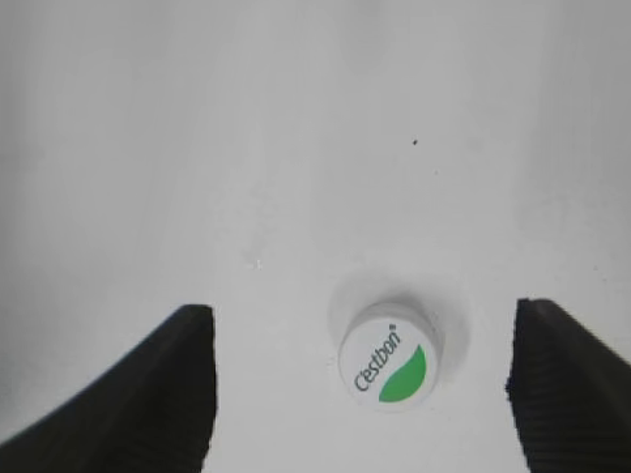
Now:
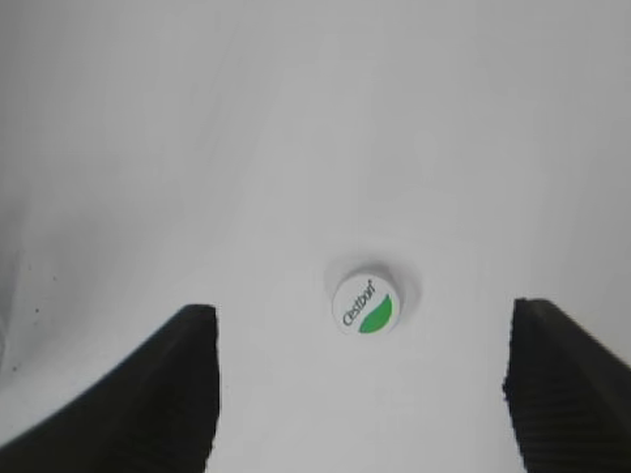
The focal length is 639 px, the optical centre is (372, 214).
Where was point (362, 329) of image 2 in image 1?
[384, 397]
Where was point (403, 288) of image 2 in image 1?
[441, 329]
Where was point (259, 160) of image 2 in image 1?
[226, 163]
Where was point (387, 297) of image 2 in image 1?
[418, 349]
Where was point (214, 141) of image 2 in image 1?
[162, 140]
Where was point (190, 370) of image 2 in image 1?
on the gripper
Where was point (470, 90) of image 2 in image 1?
[531, 46]
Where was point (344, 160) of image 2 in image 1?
[347, 158]
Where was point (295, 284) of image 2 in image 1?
[290, 332]
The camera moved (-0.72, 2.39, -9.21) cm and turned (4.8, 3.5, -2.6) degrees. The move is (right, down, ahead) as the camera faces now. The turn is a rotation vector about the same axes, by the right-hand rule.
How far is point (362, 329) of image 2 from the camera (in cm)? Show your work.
Same point in image 1: (384, 397)
Lens distortion: small
With the camera's turn undone = (384, 397) rotated by (-4.8, -3.5, 2.6) degrees = (335, 456)
Disparity in y = 456 - 329 = 127 px
Pixels from centre = 456 - 214 = 242 px
Depth = (focal length × move down - pixels from centre × move ahead) / disparity = (639 × 2.39 - 242 × (-9.21)) / 127 = (1527.21 - (-2228.82)) / 127 = 3756.03 / 127 = 29.6 cm
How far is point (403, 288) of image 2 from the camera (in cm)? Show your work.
Same point in image 1: (441, 329)
Lens distortion: small
With the camera's turn undone = (441, 329) rotated by (-4.8, -3.5, 2.6) degrees = (396, 387)
Disparity in y = 387 - 288 = 99 px
Pixels from centre = 387 - 214 = 173 px
Depth = (focal length × move down - pixels from centre × move ahead) / disparity = (639 × 2.39 - 173 × (-9.21)) / 99 = (1527.21 - (-1593.33)) / 99 = 3120.54 / 99 = 31.5 cm
